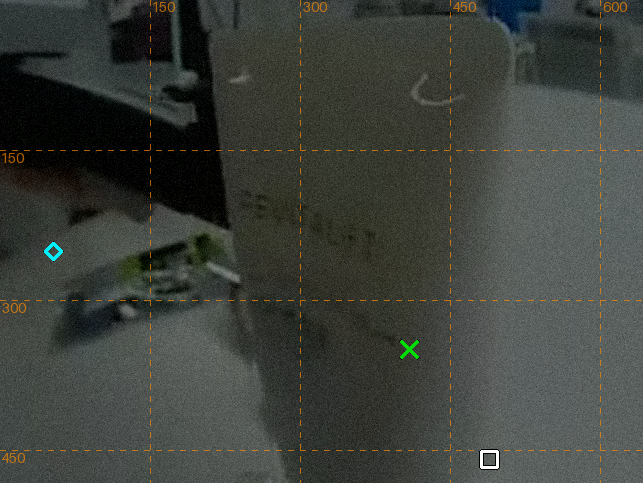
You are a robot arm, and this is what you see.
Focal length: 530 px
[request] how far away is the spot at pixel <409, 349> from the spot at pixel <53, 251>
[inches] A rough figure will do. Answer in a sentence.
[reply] The spot at pixel <409, 349> lies at a distance from the spot at pixel <53, 251> of about 23 inches.
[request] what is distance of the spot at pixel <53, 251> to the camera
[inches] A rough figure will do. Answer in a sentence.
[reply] From where the picture was taken, the spot at pixel <53, 251> is about 22 inches away.
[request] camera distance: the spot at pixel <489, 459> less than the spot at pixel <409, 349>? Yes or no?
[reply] No.
